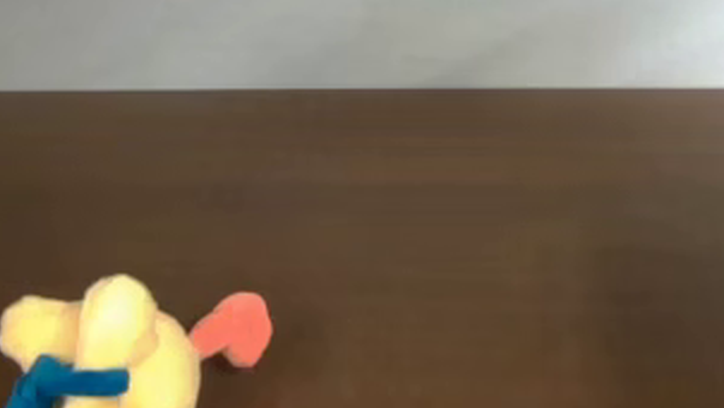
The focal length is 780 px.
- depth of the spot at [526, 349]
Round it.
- Judging by eye, the spot at [526, 349] is 14 inches from the camera.
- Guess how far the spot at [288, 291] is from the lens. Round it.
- The spot at [288, 291] appears at a camera distance of 16 inches.
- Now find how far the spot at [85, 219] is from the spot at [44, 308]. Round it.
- The straight-line distance between the spot at [44, 308] and the spot at [85, 219] is 7 inches.
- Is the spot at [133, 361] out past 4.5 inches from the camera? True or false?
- true
